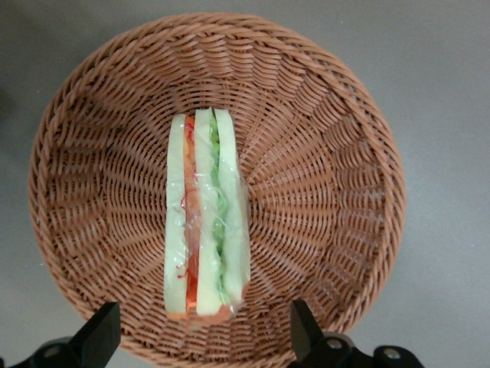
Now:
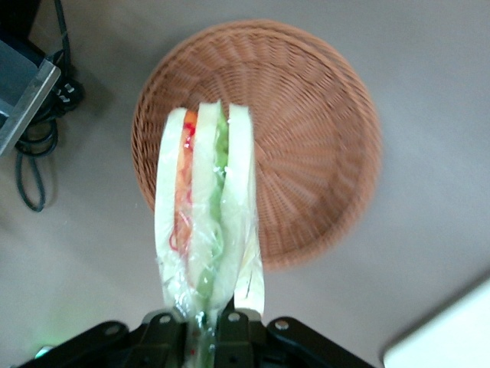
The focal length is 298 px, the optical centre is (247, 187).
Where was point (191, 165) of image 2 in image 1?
moved
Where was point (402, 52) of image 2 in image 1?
[423, 89]
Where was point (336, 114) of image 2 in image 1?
[338, 162]
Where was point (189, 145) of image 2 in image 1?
moved
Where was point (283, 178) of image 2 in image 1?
[259, 242]
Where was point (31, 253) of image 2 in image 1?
out of view
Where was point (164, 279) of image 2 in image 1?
moved
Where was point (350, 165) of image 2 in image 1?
[354, 232]
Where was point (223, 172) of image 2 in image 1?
moved
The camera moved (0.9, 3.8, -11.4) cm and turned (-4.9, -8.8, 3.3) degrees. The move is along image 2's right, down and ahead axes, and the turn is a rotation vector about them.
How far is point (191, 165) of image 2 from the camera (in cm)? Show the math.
Same point in image 1: it moved, so can't triangulate
Depth by eye ≈ 14.8 cm
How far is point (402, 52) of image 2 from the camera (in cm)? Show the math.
Same point in image 1: (423, 89)
Lens distortion: small
Corrected for the turn = (423, 89) rotated by (4.9, 8.8, -3.3) degrees = (492, 33)
Parallax in x = 492 - 402 = 90 px
Pixels from centre = 492 - 247 = 245 px
Depth = (focal length · move right - pixels from centre · move ahead) / parallax = (298 · 0.9 - 245 · (-11.4)) / 90 = (268.2 - (-2793)) / 90 = 3061.2 / 90 = 34.0 cm
